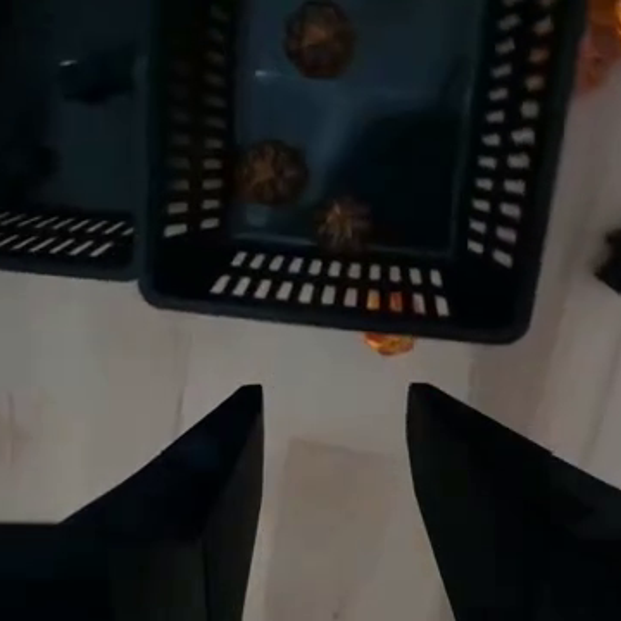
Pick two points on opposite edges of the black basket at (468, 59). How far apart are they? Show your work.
Actual span: about 11.1 cm
Opposite edges: (153, 154), (555, 172)
Apparent span = sqrt((555 - 153)^2 + (172 - 154)^2) = 402 px
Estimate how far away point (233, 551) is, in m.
0.076
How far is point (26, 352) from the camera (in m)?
0.243
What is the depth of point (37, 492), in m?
0.260
